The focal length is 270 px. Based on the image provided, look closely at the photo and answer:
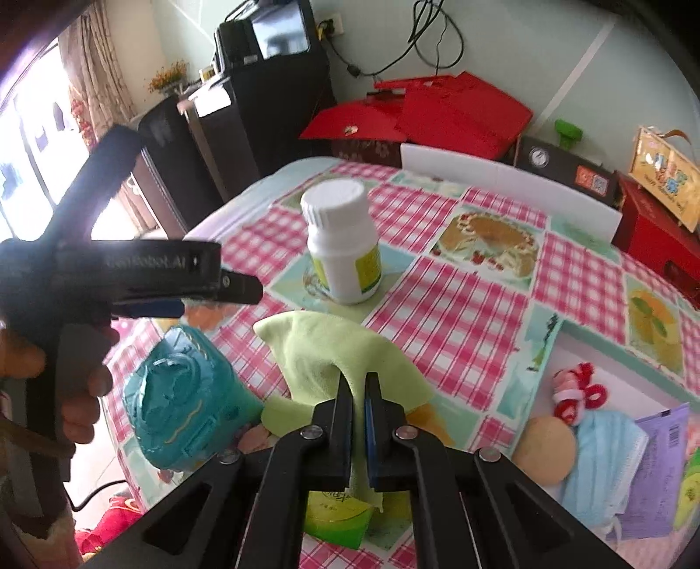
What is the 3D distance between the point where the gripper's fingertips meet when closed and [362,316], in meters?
0.12

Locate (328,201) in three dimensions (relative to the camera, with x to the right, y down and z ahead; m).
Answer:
(-0.019, -0.077, 0.182)

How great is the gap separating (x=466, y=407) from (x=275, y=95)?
770 millimetres

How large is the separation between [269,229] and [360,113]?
16.58 inches

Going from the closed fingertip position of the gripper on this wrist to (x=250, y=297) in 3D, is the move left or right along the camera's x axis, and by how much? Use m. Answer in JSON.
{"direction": "left", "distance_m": 0.064}

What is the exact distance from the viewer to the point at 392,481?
63 mm

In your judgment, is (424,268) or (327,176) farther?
(327,176)

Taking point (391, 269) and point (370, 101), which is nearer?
point (391, 269)

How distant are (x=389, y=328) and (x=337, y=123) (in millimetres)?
564

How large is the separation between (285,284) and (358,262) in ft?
0.34

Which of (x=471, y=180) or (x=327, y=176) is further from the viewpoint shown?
(x=327, y=176)

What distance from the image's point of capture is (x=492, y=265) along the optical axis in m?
0.25

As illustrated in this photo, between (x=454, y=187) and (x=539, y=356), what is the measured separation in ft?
0.91

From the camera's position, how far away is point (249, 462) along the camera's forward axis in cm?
6.6

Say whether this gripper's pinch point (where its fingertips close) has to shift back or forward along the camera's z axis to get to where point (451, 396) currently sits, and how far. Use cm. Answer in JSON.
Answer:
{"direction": "forward", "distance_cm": 5.2}

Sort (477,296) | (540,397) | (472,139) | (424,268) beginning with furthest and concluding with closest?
(472,139), (424,268), (477,296), (540,397)

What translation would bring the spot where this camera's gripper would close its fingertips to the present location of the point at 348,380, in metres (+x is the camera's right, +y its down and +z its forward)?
(-0.004, -0.007, -0.020)

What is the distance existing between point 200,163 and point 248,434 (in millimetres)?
717

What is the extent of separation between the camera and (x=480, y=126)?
0.32m

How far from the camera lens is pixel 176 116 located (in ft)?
1.38

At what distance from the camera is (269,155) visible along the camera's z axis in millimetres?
620

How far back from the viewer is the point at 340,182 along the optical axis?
0.656 feet

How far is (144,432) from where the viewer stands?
0.10 m

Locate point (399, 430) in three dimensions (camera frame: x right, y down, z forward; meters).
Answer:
(0.014, 0.038, 0.077)

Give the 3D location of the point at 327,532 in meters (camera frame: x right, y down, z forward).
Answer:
(-0.016, 0.132, 0.117)

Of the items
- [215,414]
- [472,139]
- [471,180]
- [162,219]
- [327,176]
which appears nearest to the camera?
[215,414]

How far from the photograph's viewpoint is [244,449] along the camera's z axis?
0.14m
